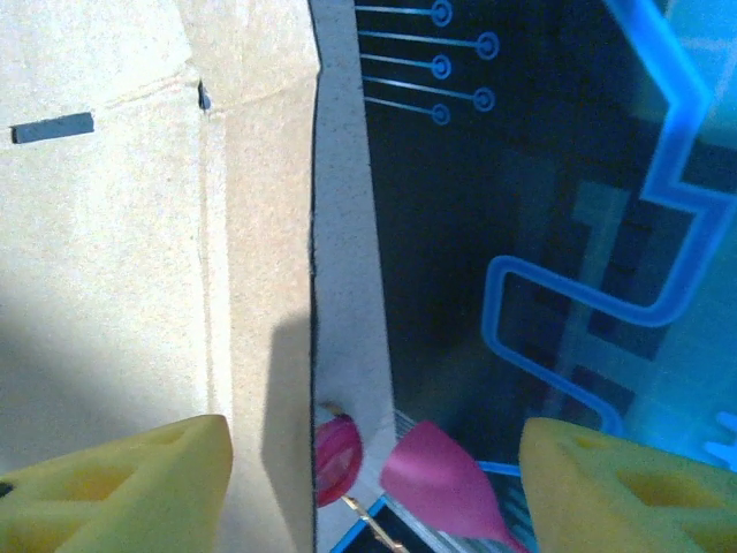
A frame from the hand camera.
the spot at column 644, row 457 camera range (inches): 2.8
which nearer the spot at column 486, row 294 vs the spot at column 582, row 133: spot at column 582, row 133
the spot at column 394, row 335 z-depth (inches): 23.8
